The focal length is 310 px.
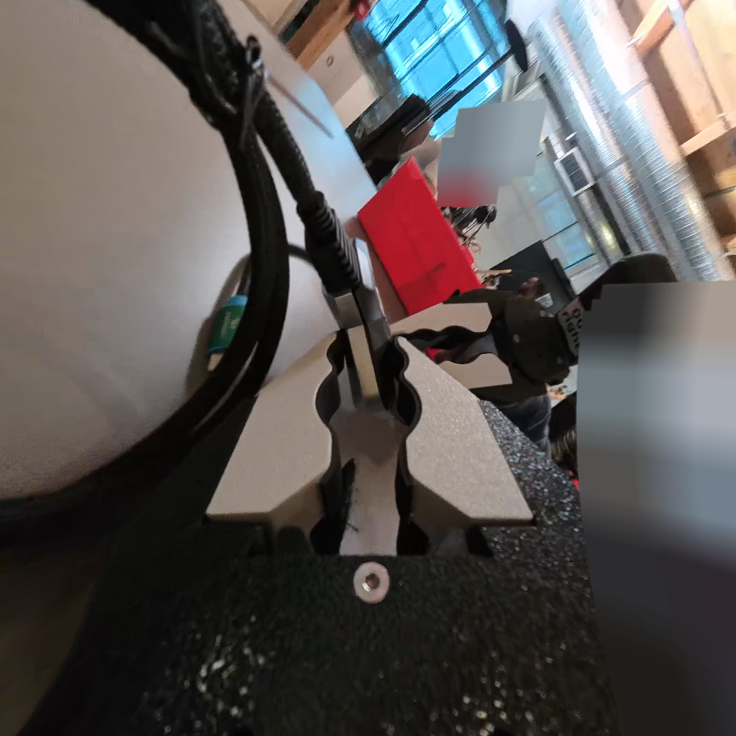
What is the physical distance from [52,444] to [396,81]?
19.677 feet

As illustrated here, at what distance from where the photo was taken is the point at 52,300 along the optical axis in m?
0.10

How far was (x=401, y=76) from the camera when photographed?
4.45 metres

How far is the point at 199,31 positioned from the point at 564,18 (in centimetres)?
569.1

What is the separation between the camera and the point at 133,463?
3.80 inches

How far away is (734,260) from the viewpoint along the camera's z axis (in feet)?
12.49

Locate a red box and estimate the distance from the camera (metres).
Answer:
[414,247], 0.419 metres

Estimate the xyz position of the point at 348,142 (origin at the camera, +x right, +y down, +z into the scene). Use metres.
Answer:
(-0.043, -0.496, 0.680)

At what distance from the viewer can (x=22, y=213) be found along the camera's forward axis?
0.331ft

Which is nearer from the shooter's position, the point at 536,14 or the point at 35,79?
the point at 35,79

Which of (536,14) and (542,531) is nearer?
(542,531)

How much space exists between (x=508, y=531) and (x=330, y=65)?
4.99 metres

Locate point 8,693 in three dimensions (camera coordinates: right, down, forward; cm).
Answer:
(-7.2, 6.5, 6.2)

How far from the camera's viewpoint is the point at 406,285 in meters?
0.44

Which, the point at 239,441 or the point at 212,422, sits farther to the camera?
the point at 212,422

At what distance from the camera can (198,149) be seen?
7.86 inches

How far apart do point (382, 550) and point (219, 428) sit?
13.6 cm

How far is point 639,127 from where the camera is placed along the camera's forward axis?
343.3cm

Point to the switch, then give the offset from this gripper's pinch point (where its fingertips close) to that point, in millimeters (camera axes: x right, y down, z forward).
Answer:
(360, 303), offset (-3, -10, -32)
